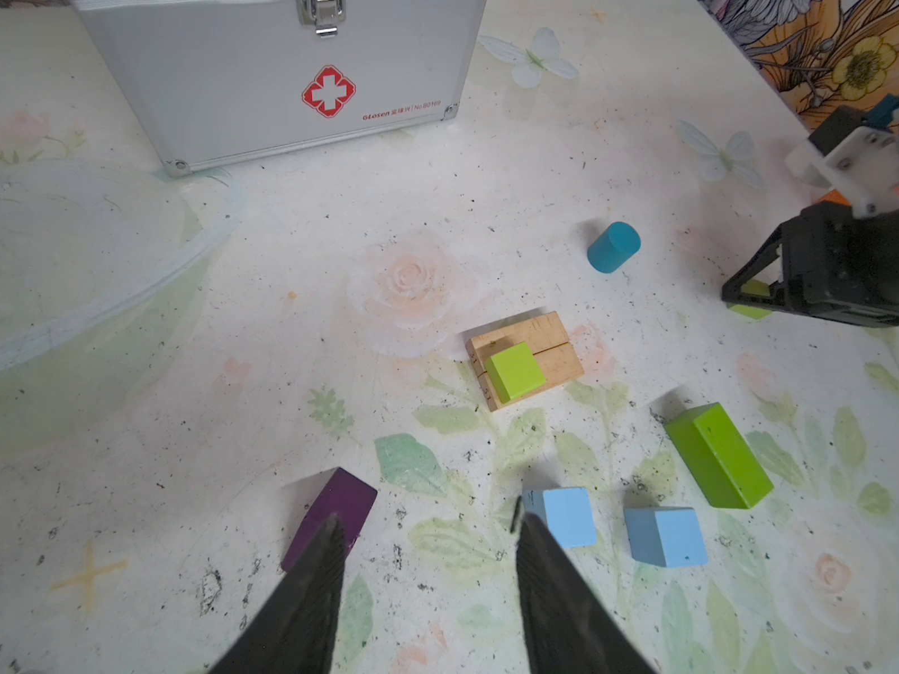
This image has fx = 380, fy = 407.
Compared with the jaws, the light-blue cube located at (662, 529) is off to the right.
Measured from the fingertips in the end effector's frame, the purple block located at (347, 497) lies 48 mm left, 95 mm down and 94 mm forward.
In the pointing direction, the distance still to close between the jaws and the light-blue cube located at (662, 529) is 92 mm.
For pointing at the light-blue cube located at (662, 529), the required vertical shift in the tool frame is down.
